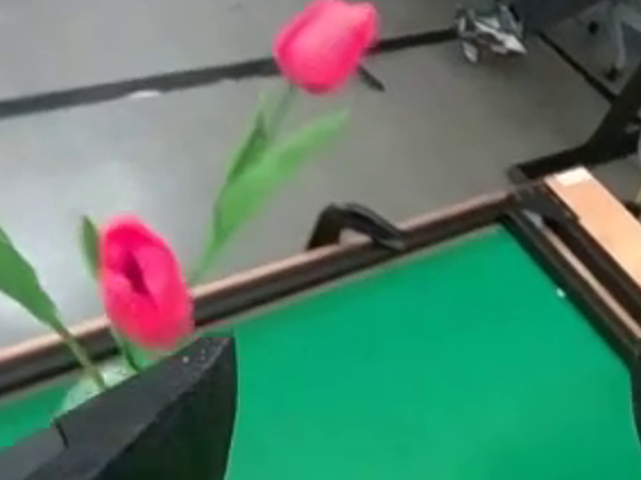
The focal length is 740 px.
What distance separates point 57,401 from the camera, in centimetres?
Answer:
52.1 centimetres
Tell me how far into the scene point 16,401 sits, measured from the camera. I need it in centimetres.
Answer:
51.3 centimetres
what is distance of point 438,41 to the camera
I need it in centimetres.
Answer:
264.5 centimetres
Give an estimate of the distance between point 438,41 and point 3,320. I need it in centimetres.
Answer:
179.3 centimetres
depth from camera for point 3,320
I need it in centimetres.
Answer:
150.5 centimetres
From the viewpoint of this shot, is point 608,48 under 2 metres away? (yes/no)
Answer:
no
